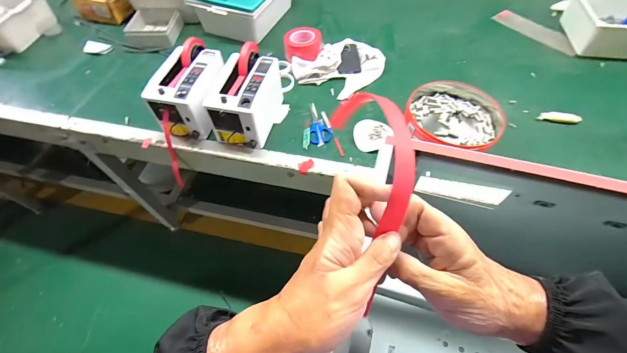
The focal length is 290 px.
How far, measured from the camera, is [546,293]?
0.684 feet

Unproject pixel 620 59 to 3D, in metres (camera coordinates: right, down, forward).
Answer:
(1.089, -0.414, 1.012)

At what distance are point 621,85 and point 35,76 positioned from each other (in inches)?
81.34

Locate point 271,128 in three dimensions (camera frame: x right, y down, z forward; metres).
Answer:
(-0.119, -0.136, 0.812)

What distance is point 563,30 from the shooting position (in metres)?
0.948

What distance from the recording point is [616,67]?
102.7 cm

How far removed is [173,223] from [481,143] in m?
1.334

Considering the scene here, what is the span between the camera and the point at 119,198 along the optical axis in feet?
5.003

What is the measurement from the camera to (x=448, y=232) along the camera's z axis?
201mm

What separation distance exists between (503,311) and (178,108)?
742 millimetres

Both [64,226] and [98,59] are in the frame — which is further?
[64,226]

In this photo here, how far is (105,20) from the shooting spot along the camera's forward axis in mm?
1094

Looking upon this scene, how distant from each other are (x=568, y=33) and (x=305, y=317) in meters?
1.260

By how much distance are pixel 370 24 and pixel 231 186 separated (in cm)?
110.6

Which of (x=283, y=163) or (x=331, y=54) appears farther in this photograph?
(x=331, y=54)

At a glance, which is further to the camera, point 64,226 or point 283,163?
point 64,226

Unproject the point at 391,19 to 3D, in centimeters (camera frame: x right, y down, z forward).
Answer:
(29.8, -60.2, 109.3)

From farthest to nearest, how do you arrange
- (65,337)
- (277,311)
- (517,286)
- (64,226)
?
(64,226)
(65,337)
(517,286)
(277,311)

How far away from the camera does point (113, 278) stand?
1.343 metres

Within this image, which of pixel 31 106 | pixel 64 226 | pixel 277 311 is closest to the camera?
pixel 277 311

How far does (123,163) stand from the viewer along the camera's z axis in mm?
1030

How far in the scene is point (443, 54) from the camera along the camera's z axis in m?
1.022

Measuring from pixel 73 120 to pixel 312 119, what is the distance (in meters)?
0.700
